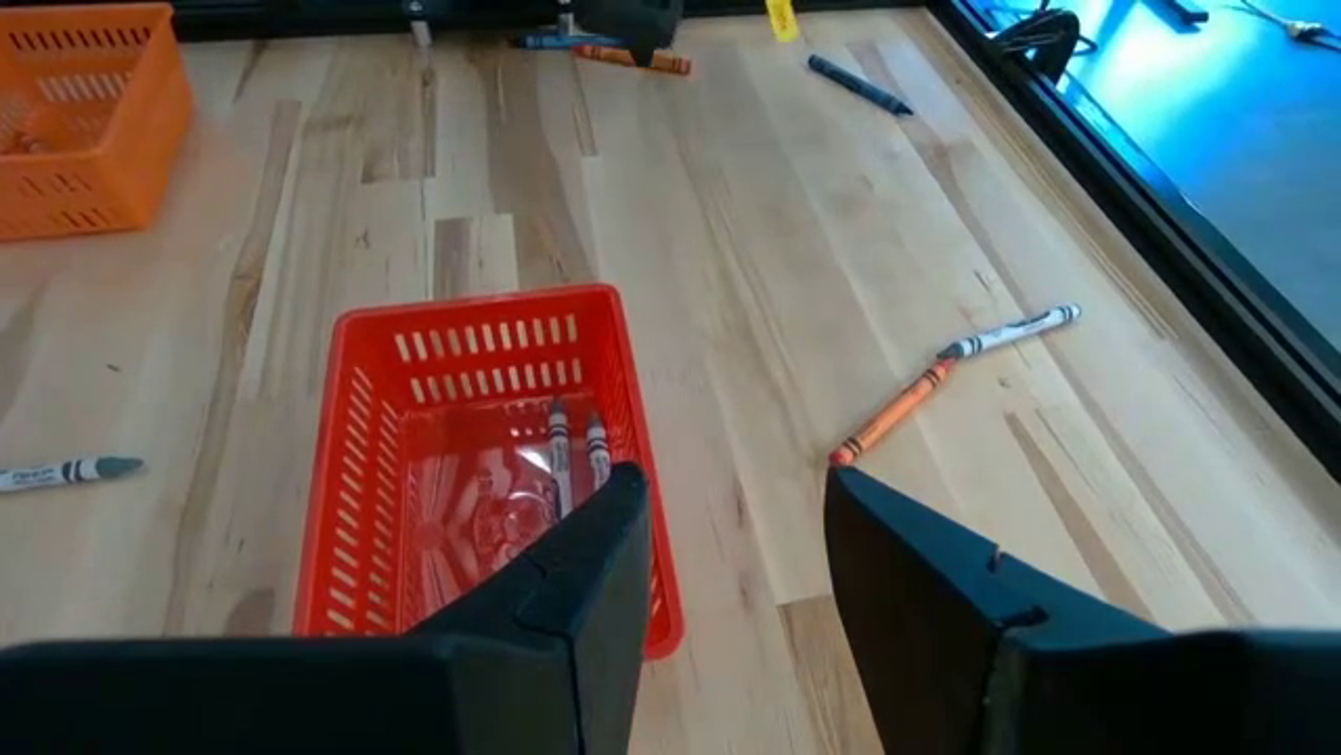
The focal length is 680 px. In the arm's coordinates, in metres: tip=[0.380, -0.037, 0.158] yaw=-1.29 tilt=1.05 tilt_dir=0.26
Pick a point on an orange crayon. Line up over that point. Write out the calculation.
Orange crayon: at (864, 439)
Going straight down, the gripper lands at: (695, 730)
Error right in the picture ≈ 0.077 m
Error up in the picture ≈ 0.118 m
Picture right, in the arm's axes = (cos(yaw), sin(yaw)) = (cos(-1.29), sin(-1.29)) = (0.277, -0.961)
Picture up, in the arm's axes = (-sin(yaw), cos(yaw)) = (0.961, 0.277)
Move = error right * picture right + error up * picture up = 0.077 * (0.277, -0.961) + 0.118 * (0.961, 0.277) = (0.135, -0.041) m
Target = tip + move = (0.380, -0.037) + (0.135, -0.041) = (0.515, -0.078) m
Distance to move = sqrt(0.135^2 + (-0.041)^2) = 0.141 m
Lined up before the move (within 0.02 m)? 0.141 >= 0.02, so no
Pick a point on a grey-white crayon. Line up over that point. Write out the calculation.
Grey-white crayon: at (99, 468)
Going straight down, the gripper lands at: (695, 730)
Error right in the picture ≈ -0.250 m
Error up in the picture ≈ 0.092 m
Picture right, in the arm's axes = (cos(yaw), sin(yaw)) = (cos(-1.29), sin(-1.29)) = (0.277, -0.961)
Picture up, in the arm's axes = (-sin(yaw), cos(yaw)) = (0.961, 0.277)
Move = error right * picture right + error up * picture up = -0.250 * (0.277, -0.961) + 0.092 * (0.961, 0.277) = (0.019, 0.266) m
Target = tip + move = (0.380, -0.037) + (0.019, 0.266) = (0.399, 0.229) m
Distance to move = sqrt(0.019^2 + 0.266^2) = 0.267 m
Lined up before the move (within 0.02 m)? 0.267 >= 0.02, so no
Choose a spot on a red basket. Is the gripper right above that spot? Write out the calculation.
Red basket: at (449, 374)
Going straight down, the gripper lands at: (695, 730)
Error right in the picture ≈ -0.108 m
Error up in the picture ≈ 0.133 m
Picture right, in the arm's axes = (cos(yaw), sin(yaw)) = (cos(-1.29), sin(-1.29)) = (0.277, -0.961)
Picture up, in the arm's axes = (-sin(yaw), cos(yaw)) = (0.961, 0.277)
Move = error right * picture right + error up * picture up = -0.108 * (0.277, -0.961) + 0.133 * (0.961, 0.277) = (0.098, 0.141) m
Target = tip + move = (0.380, -0.037) + (0.098, 0.141) = (0.478, 0.104) m
Distance to move = sqrt(0.098^2 + 0.141^2) = 0.172 m
Lined up (within 0.02 m)? 0.172 >= 0.02, so no
